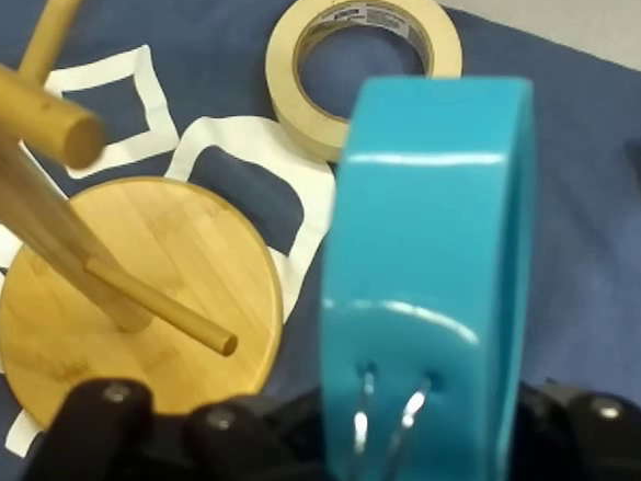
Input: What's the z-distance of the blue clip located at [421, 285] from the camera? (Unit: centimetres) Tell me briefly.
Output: 12.9 cm from the camera.
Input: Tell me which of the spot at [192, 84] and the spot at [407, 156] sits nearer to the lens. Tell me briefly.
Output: The spot at [407, 156].
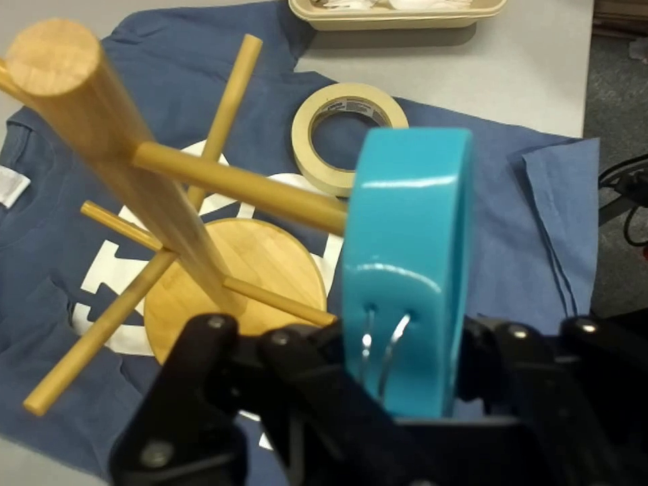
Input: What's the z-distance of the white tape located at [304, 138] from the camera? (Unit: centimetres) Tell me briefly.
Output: 46.9 cm from the camera.
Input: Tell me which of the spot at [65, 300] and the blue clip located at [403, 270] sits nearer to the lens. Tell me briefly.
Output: The blue clip located at [403, 270].
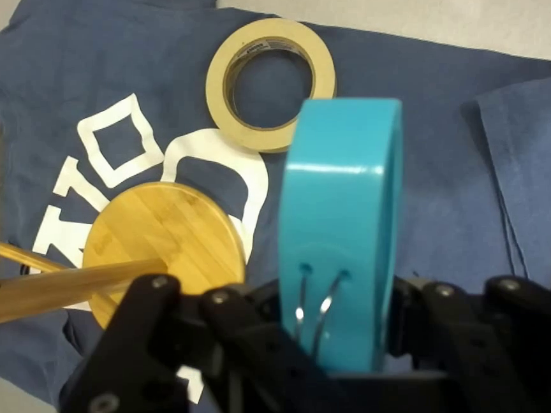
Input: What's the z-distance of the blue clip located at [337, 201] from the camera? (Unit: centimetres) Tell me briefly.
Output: 11.8 cm from the camera.
